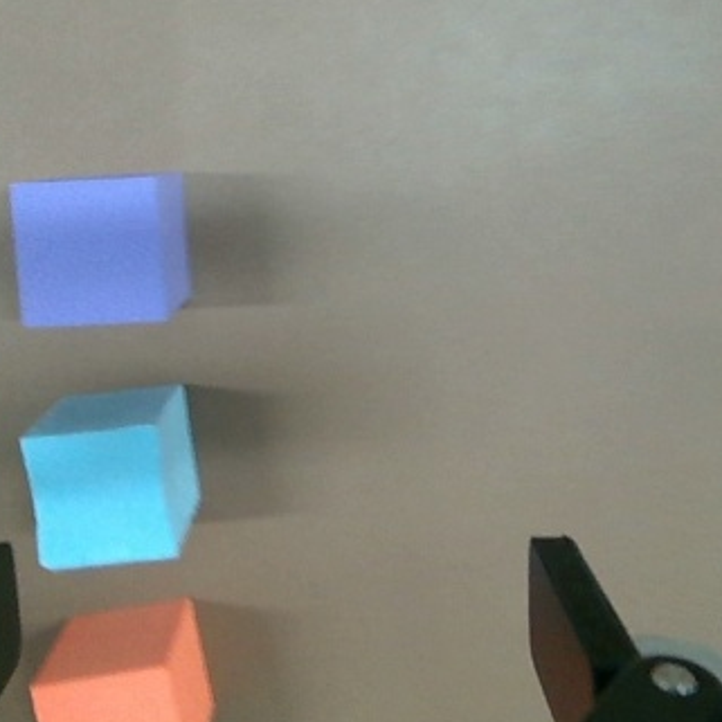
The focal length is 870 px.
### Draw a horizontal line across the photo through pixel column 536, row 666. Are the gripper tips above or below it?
Above.

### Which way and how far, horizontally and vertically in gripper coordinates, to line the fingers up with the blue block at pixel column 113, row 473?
Left: 7.9 centimeters, down: 6.1 centimeters.

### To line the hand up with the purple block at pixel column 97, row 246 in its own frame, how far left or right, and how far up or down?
Left: 8.2 centimeters, up: 3.5 centimeters.

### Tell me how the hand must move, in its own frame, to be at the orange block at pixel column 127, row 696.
Left: 7.7 centimeters, down: 16.4 centimeters, forward: 19.8 centimeters.

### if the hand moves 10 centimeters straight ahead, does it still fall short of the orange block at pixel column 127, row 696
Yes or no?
Yes.

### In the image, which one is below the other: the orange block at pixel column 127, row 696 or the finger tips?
The orange block at pixel column 127, row 696.

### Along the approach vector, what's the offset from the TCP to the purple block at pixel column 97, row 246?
19.3 centimeters.

